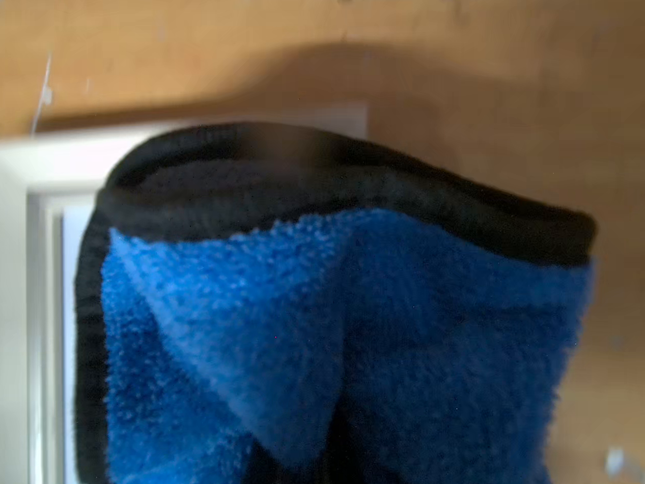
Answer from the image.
Is the spot at <595, 421> less than 0.3 m away from where the picture was taken? Answer: yes
The spot at <333, 88> to the spot at <41, 403>, how far? Answer: 0.16 m
Report the depth value at the spot at <613, 475>. Answer: 0.12 m
Report the depth value at the spot at <533, 149>. Answer: 0.12 m
distance from camera to the spot at <333, 88>? Answer: 0.12 m
